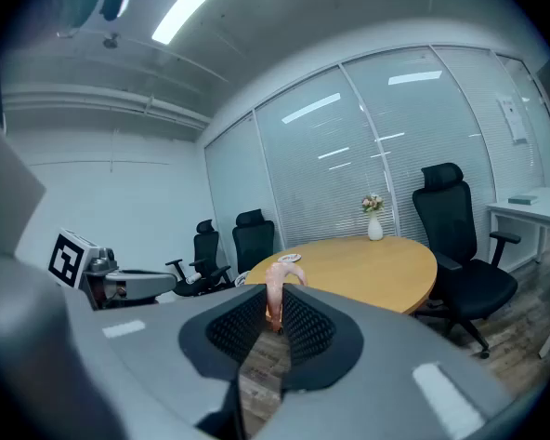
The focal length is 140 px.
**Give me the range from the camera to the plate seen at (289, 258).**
0.91 meters

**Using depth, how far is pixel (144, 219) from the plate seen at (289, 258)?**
1.87 meters

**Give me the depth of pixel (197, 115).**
1.63 meters

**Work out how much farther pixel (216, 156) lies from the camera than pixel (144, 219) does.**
0.46 meters

